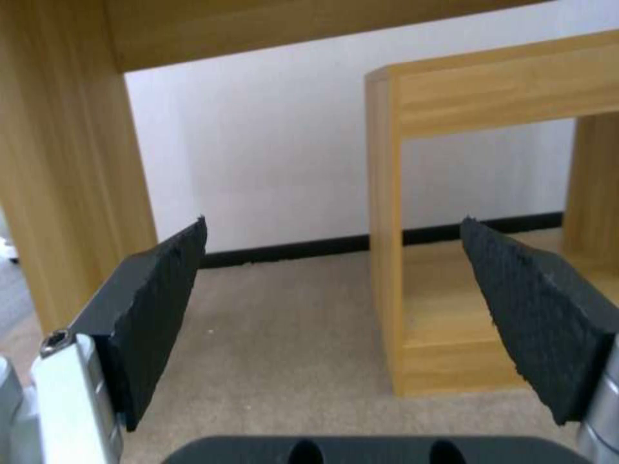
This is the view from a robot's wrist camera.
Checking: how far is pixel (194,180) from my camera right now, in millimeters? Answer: 1175 millimeters
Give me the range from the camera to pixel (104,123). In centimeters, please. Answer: 75.2 centimeters
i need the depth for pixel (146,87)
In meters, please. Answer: 1.103 meters
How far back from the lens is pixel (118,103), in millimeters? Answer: 812 millimeters
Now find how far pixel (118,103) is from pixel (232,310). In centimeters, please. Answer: 53.4 centimeters
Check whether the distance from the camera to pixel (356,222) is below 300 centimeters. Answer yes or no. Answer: Yes
